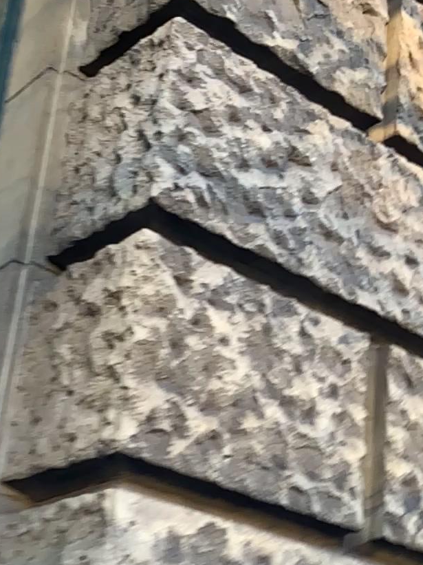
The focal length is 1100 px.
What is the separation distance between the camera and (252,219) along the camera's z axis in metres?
2.31

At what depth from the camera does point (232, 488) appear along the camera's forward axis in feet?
6.77

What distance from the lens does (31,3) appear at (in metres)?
2.78

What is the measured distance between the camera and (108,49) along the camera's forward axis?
2474mm

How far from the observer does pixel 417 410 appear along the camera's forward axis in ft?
8.18

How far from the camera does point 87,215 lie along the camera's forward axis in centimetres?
227

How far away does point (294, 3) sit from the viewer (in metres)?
2.61

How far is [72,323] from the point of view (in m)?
2.15

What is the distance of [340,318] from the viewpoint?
96.0 inches
